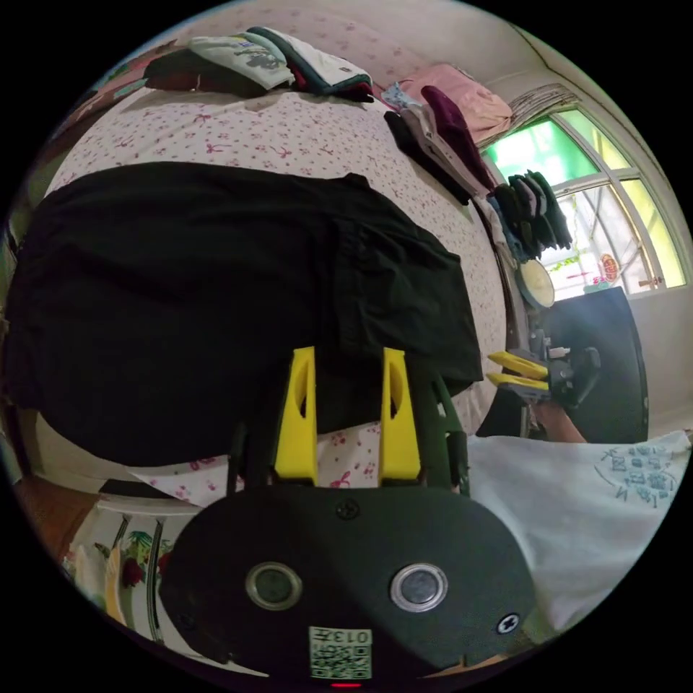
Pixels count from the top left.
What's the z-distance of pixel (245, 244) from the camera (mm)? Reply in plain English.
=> Pixel (245, 244) is at a depth of 172 millimeters.
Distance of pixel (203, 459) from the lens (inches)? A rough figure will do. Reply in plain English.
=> In camera coordinates, pixel (203, 459) has a depth of 5 inches.
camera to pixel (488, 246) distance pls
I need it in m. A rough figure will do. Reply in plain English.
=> Pixel (488, 246) appears at a camera distance of 0.75 meters.
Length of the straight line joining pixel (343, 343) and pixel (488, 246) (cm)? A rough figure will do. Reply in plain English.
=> As the crow flies, pixel (343, 343) to pixel (488, 246) is 99 centimeters.
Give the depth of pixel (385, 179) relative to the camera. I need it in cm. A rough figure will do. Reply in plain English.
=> The estimated depth of pixel (385, 179) from the camera is 34 centimeters.
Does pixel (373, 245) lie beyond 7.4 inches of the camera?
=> Yes.
